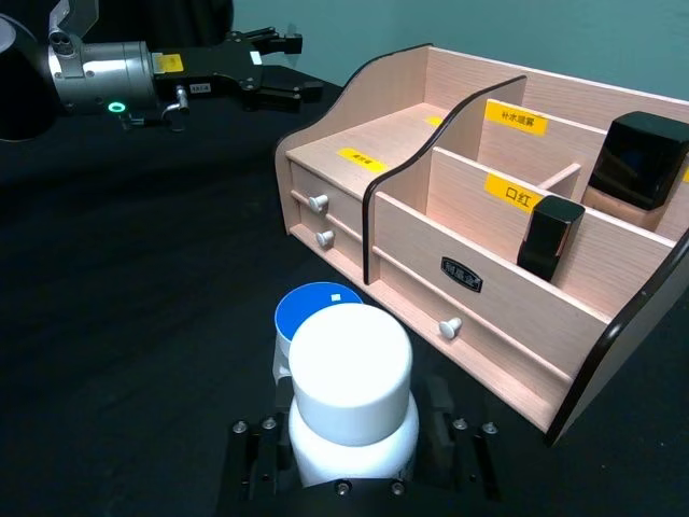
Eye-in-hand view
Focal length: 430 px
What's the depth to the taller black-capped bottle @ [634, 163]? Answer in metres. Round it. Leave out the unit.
0.22

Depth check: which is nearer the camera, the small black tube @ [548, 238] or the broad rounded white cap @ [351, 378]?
broad rounded white cap

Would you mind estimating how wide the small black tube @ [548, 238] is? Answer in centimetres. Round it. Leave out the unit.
2

